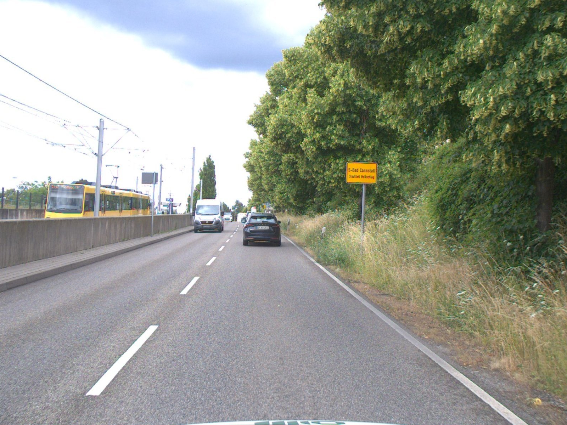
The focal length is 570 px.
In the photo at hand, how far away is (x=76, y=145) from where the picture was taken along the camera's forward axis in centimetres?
3750

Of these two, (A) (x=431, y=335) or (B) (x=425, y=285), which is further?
(B) (x=425, y=285)

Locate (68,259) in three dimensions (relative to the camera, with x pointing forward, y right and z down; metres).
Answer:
(15.99, -6.06, 1.25)

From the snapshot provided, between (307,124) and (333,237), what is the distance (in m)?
4.38

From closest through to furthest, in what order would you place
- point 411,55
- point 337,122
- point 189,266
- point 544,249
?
point 411,55 < point 544,249 < point 189,266 < point 337,122

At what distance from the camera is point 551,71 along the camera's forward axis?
6679mm

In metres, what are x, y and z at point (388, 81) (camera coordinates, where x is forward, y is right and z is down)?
(10.74, 1.97, -2.34)

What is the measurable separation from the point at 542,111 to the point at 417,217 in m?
13.8

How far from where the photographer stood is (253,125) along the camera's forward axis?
134ft

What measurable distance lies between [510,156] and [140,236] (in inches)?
925

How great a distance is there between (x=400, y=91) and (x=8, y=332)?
301 inches

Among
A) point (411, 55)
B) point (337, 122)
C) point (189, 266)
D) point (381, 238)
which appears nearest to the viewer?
point (411, 55)

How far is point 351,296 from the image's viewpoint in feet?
35.4

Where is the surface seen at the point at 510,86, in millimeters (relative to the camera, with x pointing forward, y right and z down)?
(6918, 2717, -1445)

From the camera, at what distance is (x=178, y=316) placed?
8.42m

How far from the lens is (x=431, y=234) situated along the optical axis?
674 inches

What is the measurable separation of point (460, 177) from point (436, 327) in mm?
7596

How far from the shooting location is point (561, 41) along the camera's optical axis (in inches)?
260

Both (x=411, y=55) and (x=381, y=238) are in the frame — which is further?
(x=381, y=238)

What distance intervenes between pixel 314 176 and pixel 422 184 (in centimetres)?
477

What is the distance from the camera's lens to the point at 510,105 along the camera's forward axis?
6.92 meters

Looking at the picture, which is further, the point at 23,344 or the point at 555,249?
the point at 555,249

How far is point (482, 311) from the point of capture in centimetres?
772
